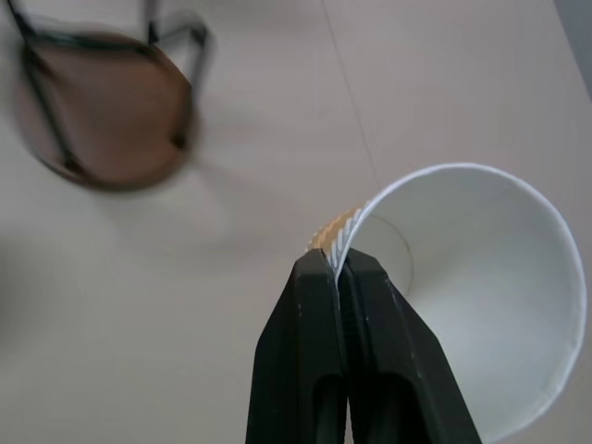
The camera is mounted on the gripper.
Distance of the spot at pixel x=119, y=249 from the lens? 22.0 cm
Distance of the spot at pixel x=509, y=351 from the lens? 10.4 cm
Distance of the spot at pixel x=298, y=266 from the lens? 7.7 cm
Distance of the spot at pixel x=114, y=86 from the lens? 23.1 cm
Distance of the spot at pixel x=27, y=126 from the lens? 20.8 cm
